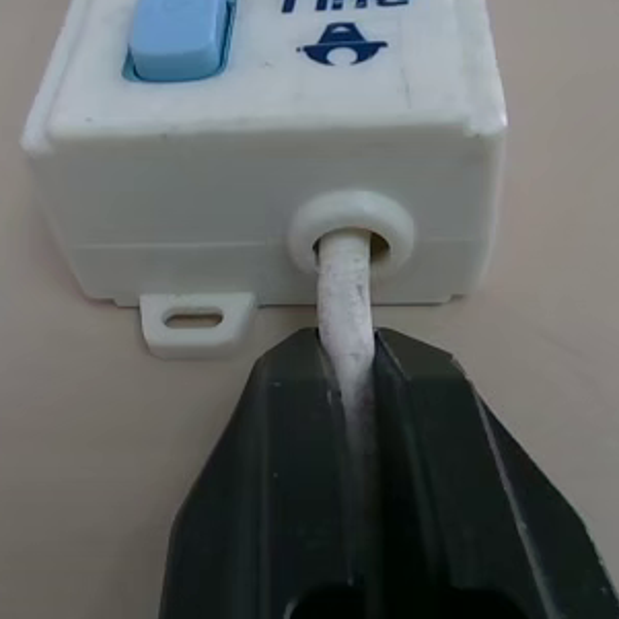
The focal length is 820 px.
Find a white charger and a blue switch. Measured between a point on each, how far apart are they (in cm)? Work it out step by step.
White charger: at (272, 75), depth ≈ 9.8 cm
Blue switch: at (179, 21), depth ≈ 10.1 cm
Offset across the image ≈ 1.4 cm
Depth offset = 10.1 - 9.8 = 0.3 cm
Total distance = √(offset across the image² + depth offset²) = √(1.4² + 0.3²) = 1.4 cm
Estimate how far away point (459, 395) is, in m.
0.08
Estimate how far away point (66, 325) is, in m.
0.12
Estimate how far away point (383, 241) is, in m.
0.11
